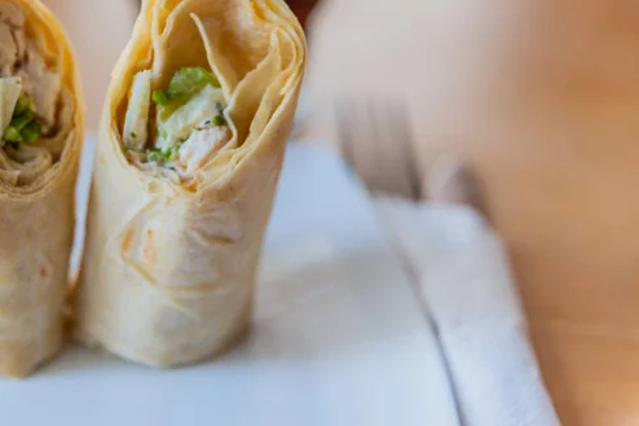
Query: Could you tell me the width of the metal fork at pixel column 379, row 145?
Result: Roughly 2.9 cm.
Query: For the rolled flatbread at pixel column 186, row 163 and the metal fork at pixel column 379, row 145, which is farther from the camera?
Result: The metal fork.
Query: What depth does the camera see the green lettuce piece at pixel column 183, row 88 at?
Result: Roughly 39.9 cm.
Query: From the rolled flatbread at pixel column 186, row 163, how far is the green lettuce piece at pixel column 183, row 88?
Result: Roughly 2.2 cm.
